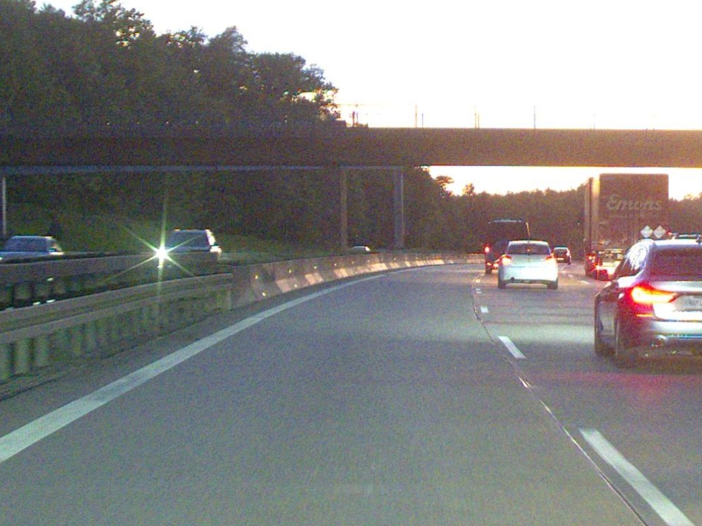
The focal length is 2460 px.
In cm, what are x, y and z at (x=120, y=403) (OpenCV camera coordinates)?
(-192, 117, 2064)

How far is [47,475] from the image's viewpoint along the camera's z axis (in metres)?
14.7

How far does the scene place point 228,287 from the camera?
45.9m

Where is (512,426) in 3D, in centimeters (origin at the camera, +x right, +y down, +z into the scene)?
(122, 123, 1858)

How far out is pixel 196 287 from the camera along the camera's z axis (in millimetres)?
38470

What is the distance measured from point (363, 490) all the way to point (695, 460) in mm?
3089

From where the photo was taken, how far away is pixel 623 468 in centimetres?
1548

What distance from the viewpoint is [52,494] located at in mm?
13574

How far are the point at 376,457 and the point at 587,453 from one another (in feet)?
4.81

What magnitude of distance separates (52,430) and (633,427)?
14.4 ft

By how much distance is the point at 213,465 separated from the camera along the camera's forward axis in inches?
603

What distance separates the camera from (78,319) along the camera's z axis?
25.8m

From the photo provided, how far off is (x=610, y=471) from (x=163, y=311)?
2260cm

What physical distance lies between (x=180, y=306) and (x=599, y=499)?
26441 millimetres

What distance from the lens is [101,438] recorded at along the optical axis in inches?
678

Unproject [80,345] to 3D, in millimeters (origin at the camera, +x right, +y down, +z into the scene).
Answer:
(-3148, 952, 28705)

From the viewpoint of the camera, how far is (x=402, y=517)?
12705 mm
